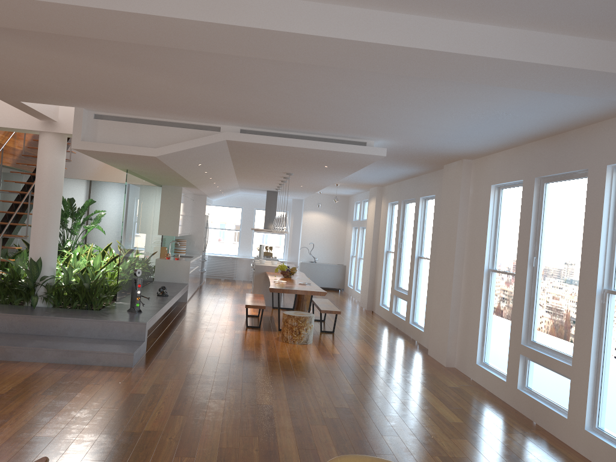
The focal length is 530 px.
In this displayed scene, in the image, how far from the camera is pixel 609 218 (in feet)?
14.0

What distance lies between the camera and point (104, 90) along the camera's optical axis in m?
4.79

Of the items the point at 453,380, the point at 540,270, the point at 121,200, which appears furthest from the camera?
the point at 121,200

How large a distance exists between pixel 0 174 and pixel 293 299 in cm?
650

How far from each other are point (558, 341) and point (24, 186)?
8217 mm

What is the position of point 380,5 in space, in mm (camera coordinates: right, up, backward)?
(376, 1168, -2765)

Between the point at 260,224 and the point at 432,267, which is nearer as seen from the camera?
the point at 432,267

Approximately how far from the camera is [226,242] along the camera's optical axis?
51.8 ft

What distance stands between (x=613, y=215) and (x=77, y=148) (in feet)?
16.9

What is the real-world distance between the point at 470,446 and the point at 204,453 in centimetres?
210

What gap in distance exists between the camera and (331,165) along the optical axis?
24.0ft

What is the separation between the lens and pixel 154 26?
287 cm

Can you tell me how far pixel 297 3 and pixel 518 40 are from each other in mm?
1218

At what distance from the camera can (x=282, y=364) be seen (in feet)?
20.8

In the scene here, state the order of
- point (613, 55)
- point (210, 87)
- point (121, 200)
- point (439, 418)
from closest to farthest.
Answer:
1. point (613, 55)
2. point (210, 87)
3. point (439, 418)
4. point (121, 200)

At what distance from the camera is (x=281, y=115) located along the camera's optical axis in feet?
17.0

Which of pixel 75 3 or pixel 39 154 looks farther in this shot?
pixel 39 154

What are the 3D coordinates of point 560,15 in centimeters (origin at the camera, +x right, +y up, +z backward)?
(128, 109, -270)

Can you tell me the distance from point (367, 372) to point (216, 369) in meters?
1.78

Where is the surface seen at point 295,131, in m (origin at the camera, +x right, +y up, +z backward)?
(-0.15, 1.12, -5.98)

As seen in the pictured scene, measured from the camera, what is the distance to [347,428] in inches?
174

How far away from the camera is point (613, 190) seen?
4.27 meters

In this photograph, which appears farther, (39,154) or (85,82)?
(39,154)
